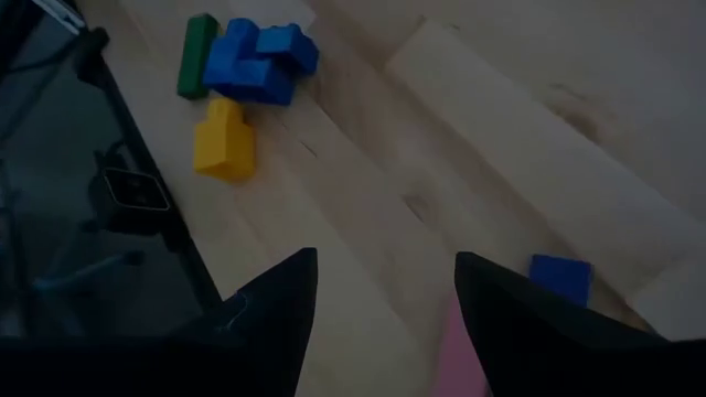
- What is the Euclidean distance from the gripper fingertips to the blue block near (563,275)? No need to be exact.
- 4 inches
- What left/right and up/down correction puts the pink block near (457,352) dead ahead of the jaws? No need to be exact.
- right by 2 inches / down by 3 inches
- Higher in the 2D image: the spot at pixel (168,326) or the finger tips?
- the finger tips
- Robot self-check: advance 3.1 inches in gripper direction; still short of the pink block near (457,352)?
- no
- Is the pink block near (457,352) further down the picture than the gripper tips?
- yes
